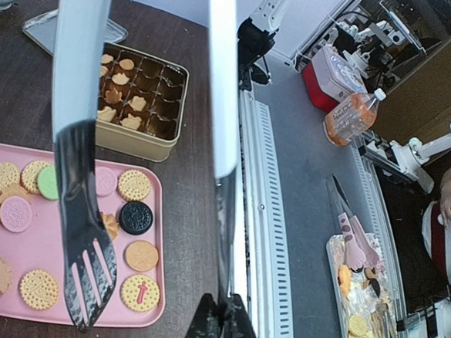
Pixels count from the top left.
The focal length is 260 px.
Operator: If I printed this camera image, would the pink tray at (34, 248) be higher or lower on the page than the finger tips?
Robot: Higher
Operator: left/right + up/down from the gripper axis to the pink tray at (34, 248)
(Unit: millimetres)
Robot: Left: 226 mm and down: 103 mm
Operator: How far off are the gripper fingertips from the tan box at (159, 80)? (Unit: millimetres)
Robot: ~414 mm
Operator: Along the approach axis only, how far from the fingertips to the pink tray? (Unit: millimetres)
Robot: ~126 mm
